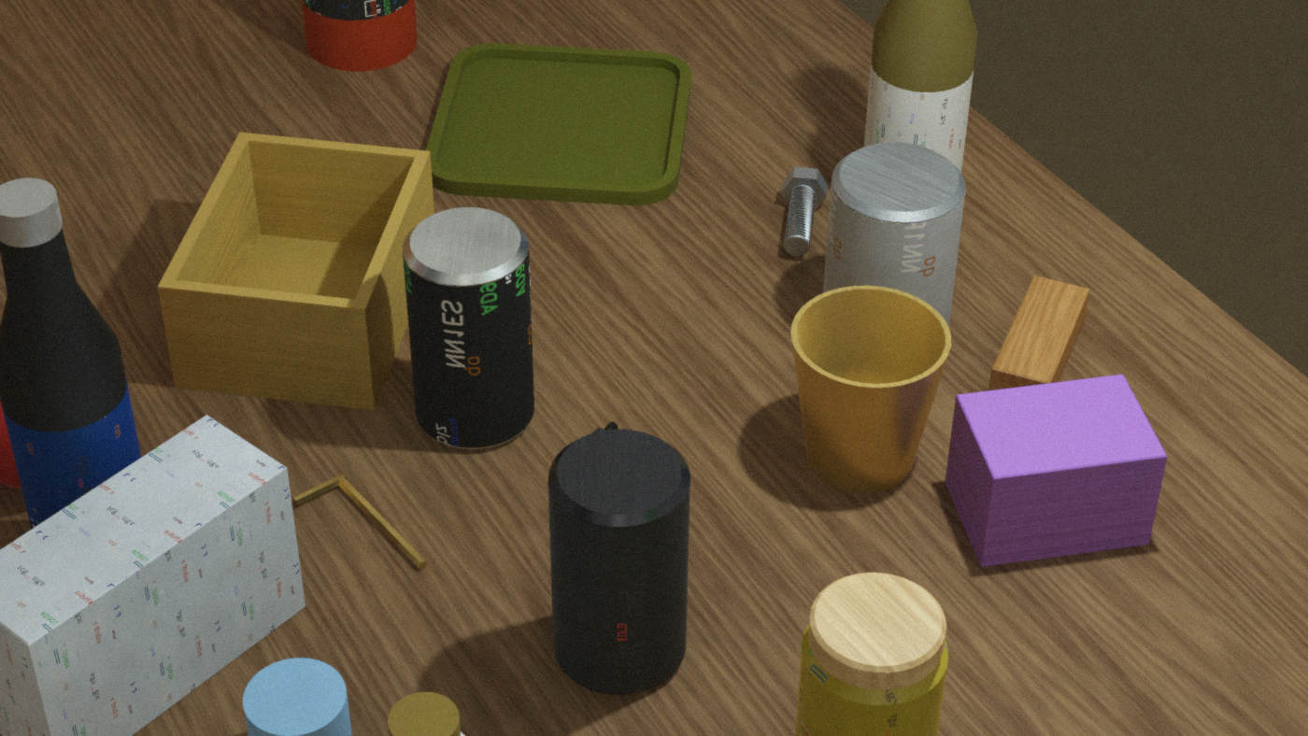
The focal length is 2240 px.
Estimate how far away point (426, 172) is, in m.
1.316
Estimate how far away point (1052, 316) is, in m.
1.283
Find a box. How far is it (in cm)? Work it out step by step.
Location: (1054, 470)
Edge pixels: (945, 483), (1166, 456)
Size in the image = sqrt((1166 - 945)^2 + (483 - 456)^2) = 223 px
Physical size ≈ 12.0 cm
Distance = focal length * physical size / size in the image = 2240 * 12.0 / 223 = 120.5 cm
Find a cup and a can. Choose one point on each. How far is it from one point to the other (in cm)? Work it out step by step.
Cup: pixel (872, 350), depth ≈ 122.3 cm
Can: pixel (470, 327), depth ≈ 116.9 cm
Offset across the image ≈ 21.5 cm
Depth offset = 122.3 - 116.9 = 5.4 cm
Total distance = sqrt(offset across the image^2 + depth offset^2) = sqrt(21.5^2 + 5.4^2) = 22.2 cm
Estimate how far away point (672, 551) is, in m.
1.043
